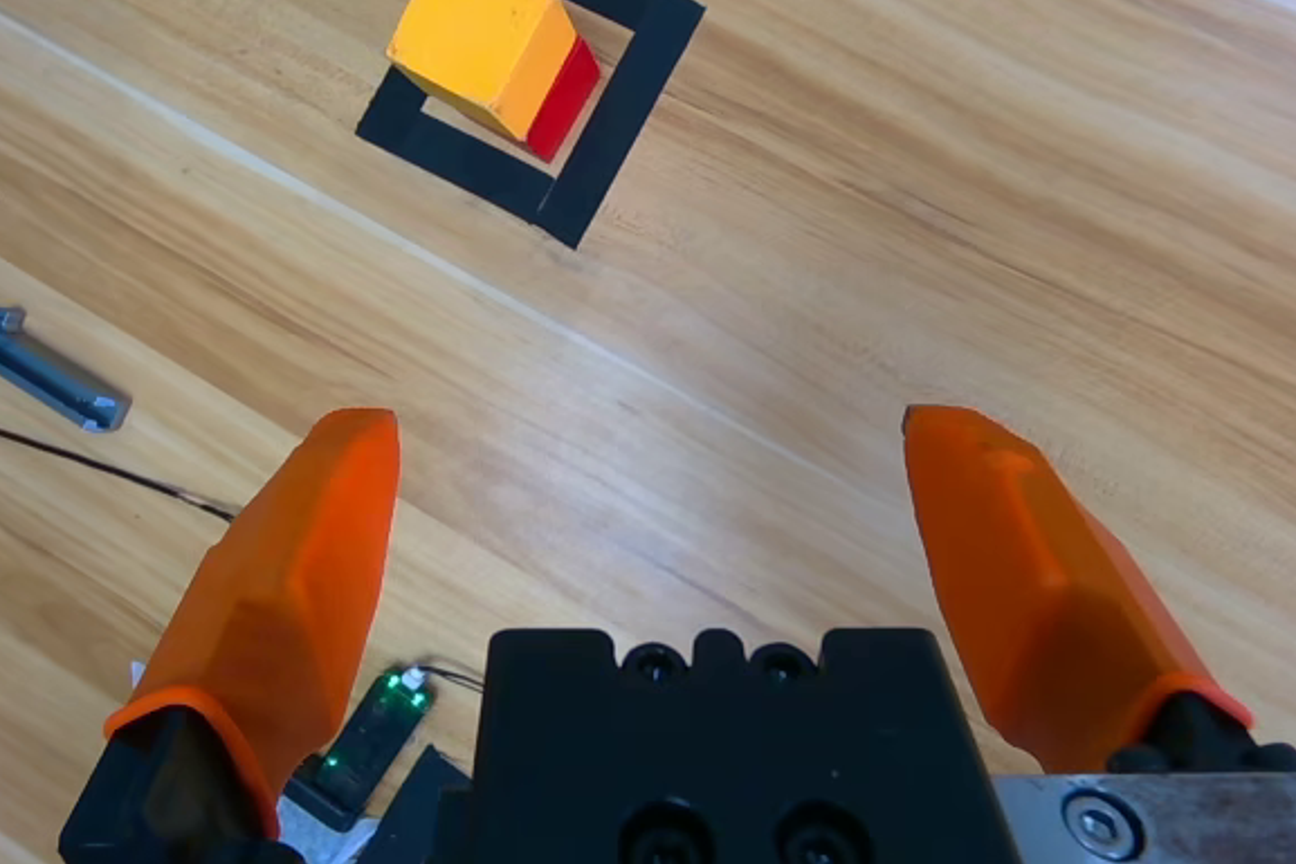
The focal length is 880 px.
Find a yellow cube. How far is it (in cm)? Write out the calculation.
Location: (486, 34)
Opposite edges: (411, 0), (556, 77)
Span in the image = √((556 - 411)² + (77 - 0)²) = 164 px
Physical span ≈ 5.0 cm
Depth = focal length × physical span / span in the image = 880 × 5.0 / 164 = 26.8 cm
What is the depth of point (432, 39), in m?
0.26
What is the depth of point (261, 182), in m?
0.36
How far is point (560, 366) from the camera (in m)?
0.34
